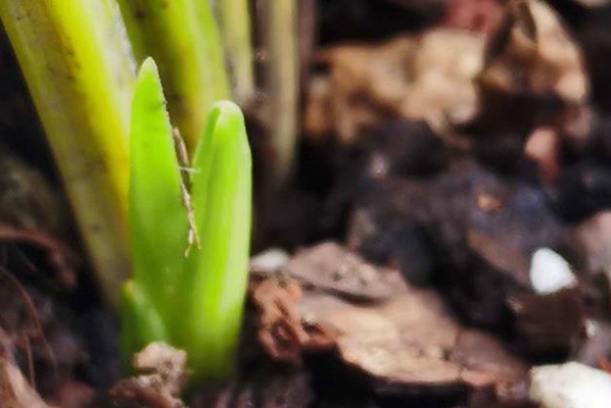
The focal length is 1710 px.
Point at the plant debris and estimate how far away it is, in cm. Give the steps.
Pixel: (409, 341)
Edge pixels: (298, 307), (524, 371)
Size in the image = √((524 − 298)² + (371 − 307)²) = 235 px
True size ≈ 1.5 cm
Depth = focal length × true size / size in the image = 1710 × 1.5 / 235 = 10.9 cm
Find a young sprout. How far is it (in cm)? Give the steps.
Pixel: (188, 233)
Edge pixels: (150, 62), (195, 380)
Size in the image = √((195 − 150)² + (380 − 62)²) = 321 px
True size ≈ 1.9 cm
Depth = focal length × true size / size in the image = 1710 × 1.9 / 321 = 10.1 cm
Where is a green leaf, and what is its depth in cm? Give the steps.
Pixel: (215, 246)
Edge pixels: (206, 375), (228, 102)
Size in the image = √((228 − 206)² + (375 − 102)²) = 274 px
True size ≈ 1.6 cm
Depth = focal length × true size / size in the image = 1710 × 1.6 / 274 = 10.0 cm
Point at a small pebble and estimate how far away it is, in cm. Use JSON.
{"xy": [581, 400], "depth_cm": 10.1}
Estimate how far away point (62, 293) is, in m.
0.108
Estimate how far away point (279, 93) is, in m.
0.118
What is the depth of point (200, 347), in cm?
10.4
